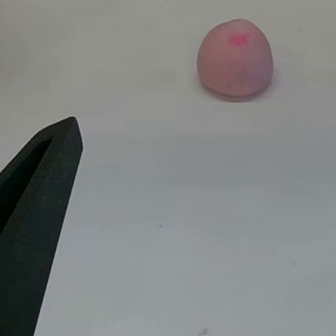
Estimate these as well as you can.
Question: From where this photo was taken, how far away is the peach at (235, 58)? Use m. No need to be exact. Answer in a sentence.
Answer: The camera sees the peach at (235, 58) at a depth of 0.37 metres.

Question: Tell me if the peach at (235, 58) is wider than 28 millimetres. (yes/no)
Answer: Yes.

